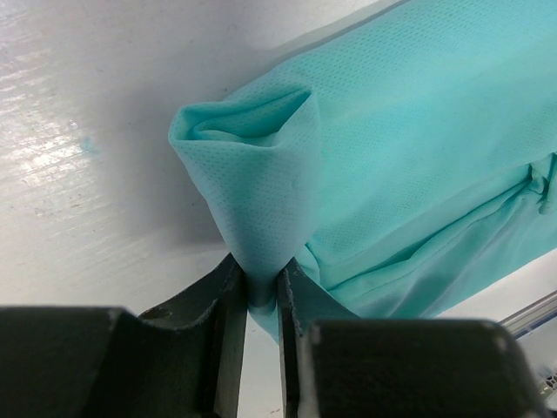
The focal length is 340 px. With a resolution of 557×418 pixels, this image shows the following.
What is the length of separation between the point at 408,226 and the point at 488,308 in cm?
21.6

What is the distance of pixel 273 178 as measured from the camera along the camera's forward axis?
110 mm

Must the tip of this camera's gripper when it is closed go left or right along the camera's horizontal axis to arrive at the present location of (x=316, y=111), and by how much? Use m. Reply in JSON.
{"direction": "right", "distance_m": 0.019}

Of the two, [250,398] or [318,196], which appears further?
[250,398]

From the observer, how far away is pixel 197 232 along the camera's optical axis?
0.142m

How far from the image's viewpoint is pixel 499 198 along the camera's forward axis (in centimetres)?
21.3

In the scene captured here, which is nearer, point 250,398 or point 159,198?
point 159,198

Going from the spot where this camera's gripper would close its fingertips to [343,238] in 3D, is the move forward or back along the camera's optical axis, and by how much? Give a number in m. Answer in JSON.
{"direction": "forward", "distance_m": 0.021}

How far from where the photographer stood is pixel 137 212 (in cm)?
12.5

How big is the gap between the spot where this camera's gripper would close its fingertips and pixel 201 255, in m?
0.028

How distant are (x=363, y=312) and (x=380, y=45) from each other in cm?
16.7

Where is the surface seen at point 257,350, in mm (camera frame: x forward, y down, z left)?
(218, 89, 13)

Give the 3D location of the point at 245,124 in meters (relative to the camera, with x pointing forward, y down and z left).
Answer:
(0.116, -0.030, 0.011)

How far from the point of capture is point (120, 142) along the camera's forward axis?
0.108m

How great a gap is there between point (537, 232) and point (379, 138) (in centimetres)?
19.3

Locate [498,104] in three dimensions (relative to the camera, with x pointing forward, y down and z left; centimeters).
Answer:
(15.7, -5.0, -10.3)

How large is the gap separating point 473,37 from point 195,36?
0.101m

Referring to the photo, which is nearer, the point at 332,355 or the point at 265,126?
the point at 332,355

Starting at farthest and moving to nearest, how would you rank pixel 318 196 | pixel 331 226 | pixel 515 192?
pixel 515 192, pixel 331 226, pixel 318 196

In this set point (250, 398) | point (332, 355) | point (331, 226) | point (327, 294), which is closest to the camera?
point (332, 355)

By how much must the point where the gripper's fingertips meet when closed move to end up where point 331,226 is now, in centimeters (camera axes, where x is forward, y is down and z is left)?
(1.4, -1.0, -3.2)

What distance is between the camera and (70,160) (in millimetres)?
105

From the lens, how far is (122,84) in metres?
0.098

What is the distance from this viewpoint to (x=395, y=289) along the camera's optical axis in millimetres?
220

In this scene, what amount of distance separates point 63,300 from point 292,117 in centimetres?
11.6

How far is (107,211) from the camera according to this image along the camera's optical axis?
120 mm
